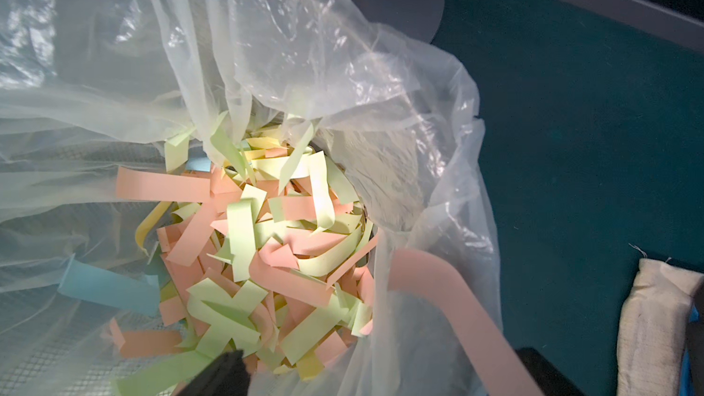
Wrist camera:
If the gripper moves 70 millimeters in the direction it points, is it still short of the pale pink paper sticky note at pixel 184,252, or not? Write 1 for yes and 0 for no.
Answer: 1
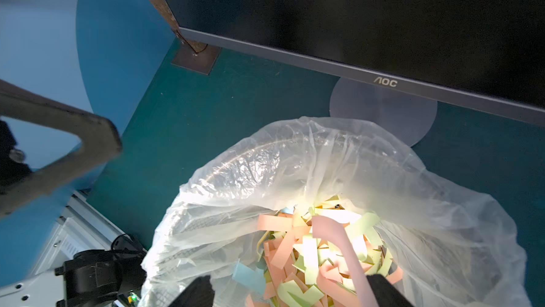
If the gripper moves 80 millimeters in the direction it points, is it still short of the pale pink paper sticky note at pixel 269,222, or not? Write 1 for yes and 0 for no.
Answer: 1
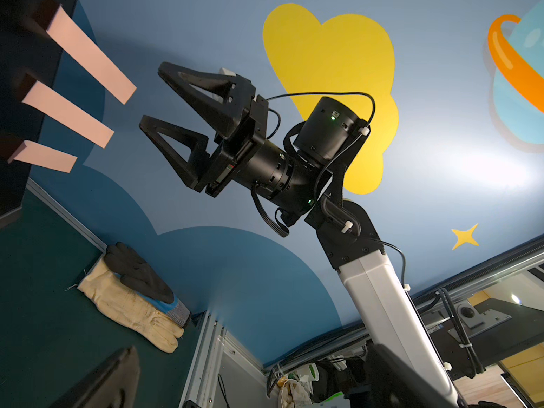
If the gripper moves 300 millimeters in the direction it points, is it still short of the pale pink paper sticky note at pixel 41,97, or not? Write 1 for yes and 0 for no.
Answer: 0
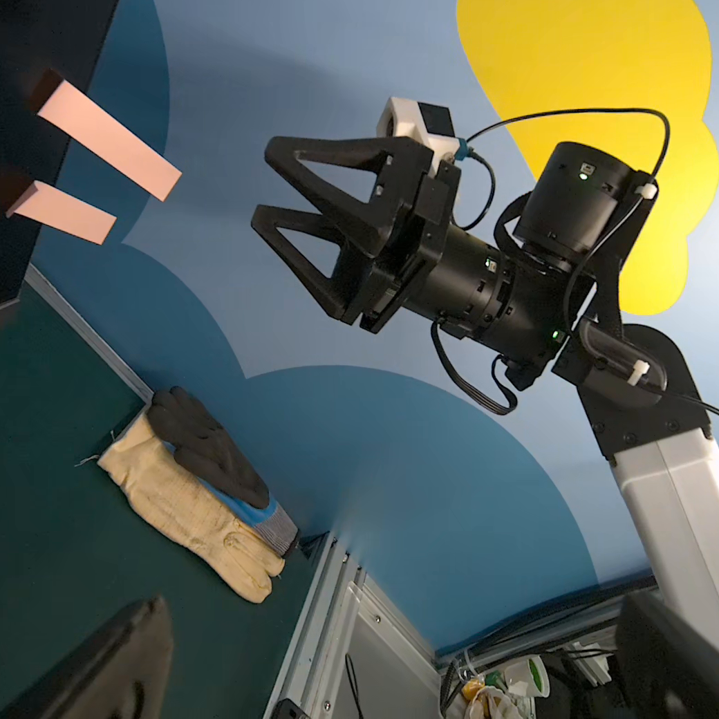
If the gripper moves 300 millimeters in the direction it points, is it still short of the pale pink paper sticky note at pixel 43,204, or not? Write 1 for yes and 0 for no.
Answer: 0
